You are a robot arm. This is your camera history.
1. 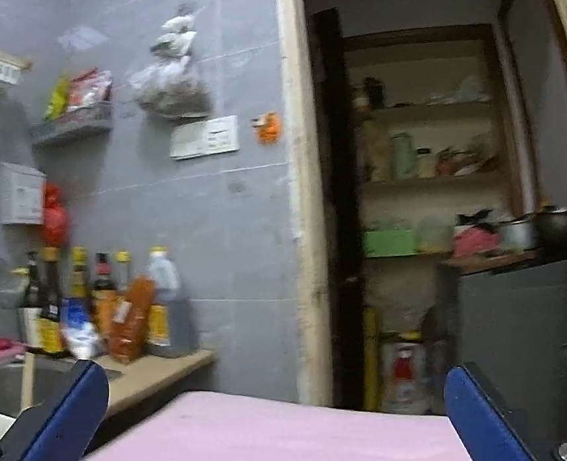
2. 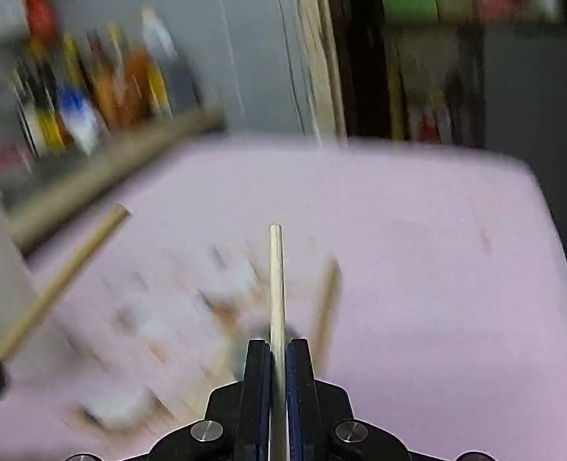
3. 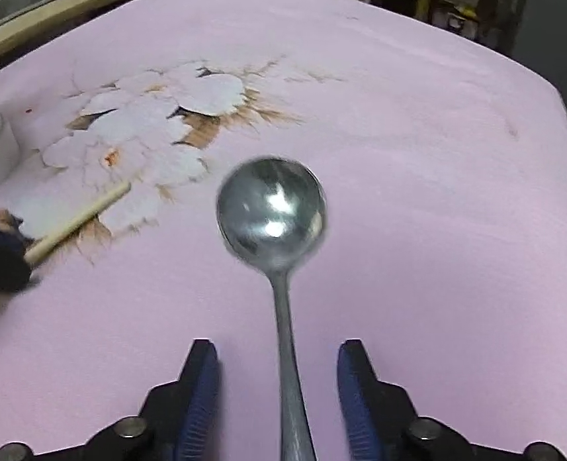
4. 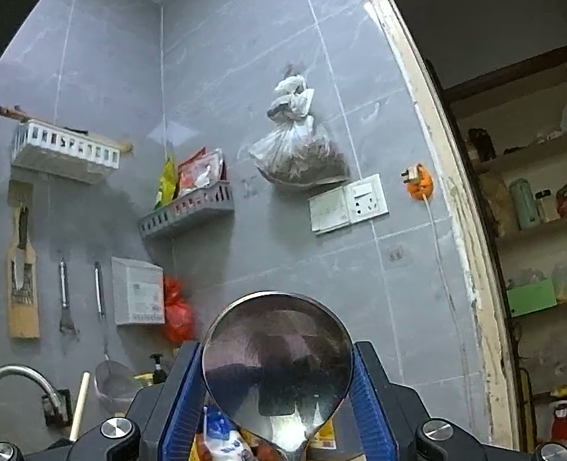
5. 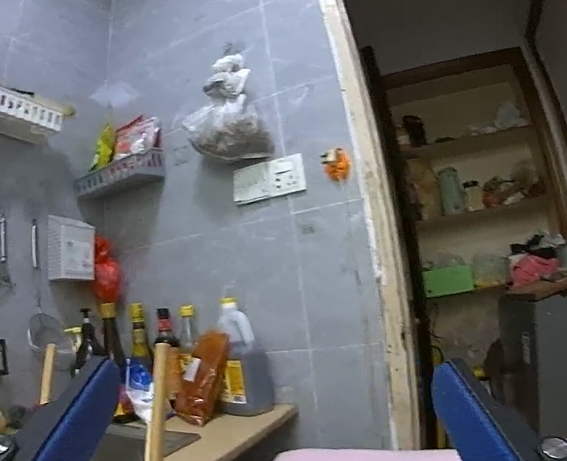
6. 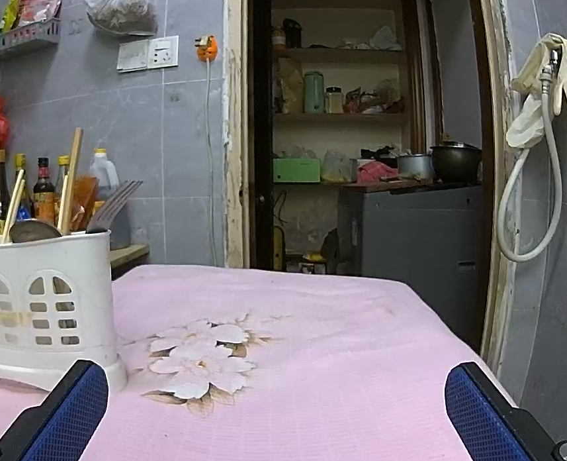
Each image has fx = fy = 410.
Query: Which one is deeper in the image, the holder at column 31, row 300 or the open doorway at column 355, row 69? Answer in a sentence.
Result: The open doorway lies farther out.
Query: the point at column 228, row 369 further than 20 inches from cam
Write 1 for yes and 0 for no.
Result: 0
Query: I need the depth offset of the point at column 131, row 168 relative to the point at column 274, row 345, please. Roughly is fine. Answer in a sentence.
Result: It's 24 inches farther away.
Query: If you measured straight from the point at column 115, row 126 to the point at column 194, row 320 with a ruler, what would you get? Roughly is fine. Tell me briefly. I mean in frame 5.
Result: Close to 26 inches.
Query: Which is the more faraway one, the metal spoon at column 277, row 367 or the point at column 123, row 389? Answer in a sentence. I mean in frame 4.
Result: The point at column 123, row 389 is more distant.
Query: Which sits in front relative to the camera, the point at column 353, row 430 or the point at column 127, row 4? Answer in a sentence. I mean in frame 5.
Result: That would be the point at column 353, row 430.
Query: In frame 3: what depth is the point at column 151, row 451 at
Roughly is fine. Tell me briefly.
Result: 3 inches from the camera.
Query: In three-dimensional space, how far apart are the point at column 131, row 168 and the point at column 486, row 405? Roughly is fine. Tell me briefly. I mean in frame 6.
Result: 41 inches or so.
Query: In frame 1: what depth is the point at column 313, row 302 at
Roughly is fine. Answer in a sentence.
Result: I'd say 35 inches.
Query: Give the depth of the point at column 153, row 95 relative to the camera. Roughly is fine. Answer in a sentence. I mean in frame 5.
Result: Its depth is about 44 inches.
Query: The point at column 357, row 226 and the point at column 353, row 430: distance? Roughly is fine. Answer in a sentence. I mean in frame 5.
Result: My estimate is 17 inches.
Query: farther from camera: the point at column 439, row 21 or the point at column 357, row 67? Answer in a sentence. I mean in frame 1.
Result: The point at column 357, row 67 lies farther out.
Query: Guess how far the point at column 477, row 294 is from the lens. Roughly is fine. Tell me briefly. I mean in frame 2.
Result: Roughly 9 inches from the viewpoint.
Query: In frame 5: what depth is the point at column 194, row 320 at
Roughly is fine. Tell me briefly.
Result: About 38 inches.
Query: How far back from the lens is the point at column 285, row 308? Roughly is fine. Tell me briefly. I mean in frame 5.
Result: Close to 34 inches.
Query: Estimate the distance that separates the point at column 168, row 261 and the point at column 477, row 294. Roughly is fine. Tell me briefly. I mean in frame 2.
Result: Approximately 10 inches.
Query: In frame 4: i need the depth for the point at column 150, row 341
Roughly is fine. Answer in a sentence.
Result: It's about 38 inches away.
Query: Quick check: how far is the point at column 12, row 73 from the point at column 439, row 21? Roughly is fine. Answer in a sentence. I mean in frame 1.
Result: That's roughly 78 inches.
